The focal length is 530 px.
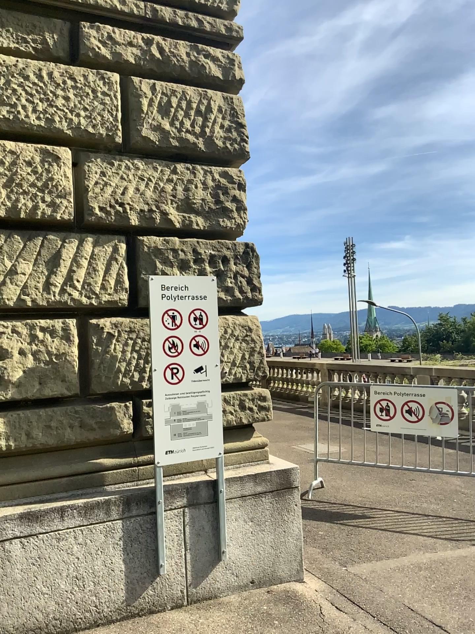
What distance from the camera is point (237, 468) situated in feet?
11.1

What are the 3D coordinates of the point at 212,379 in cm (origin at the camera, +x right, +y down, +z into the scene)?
(-14, 41, 319)

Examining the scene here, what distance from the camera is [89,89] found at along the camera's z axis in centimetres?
321

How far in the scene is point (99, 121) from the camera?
10.6ft

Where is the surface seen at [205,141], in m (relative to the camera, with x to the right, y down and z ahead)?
(-0.21, -1.12, 3.50)

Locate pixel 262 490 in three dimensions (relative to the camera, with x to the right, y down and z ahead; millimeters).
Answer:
(163, 1142, 3350)

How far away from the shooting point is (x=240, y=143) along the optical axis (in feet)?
11.8

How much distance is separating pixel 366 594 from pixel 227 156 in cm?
293

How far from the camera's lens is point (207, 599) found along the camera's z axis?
3.16m

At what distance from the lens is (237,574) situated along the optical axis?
3232 millimetres

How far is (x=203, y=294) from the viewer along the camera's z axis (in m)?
3.20

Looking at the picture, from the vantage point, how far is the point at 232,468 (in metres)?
3.38

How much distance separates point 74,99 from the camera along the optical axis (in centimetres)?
317

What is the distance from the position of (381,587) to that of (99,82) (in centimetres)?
359

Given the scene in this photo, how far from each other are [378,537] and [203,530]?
1.69m
